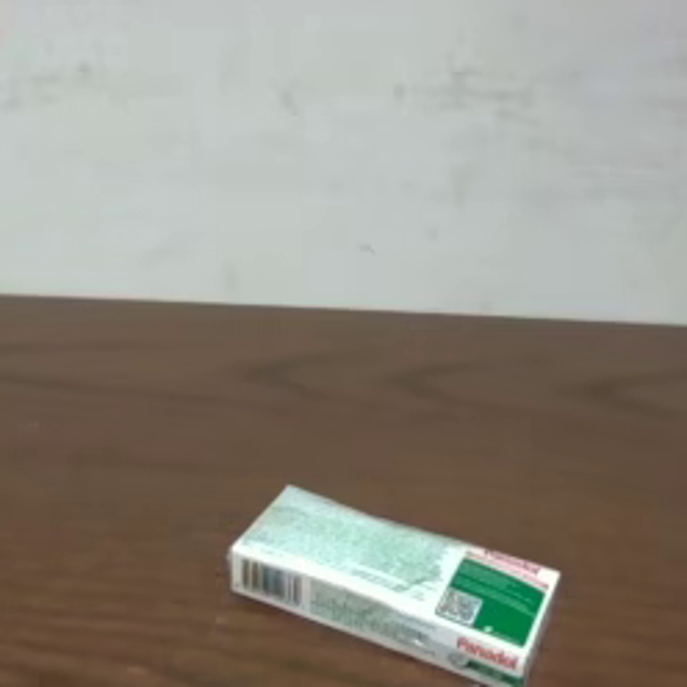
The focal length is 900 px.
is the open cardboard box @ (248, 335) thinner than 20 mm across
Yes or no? I can't see the open cardboard box here.
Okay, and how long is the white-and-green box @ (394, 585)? around 117 mm
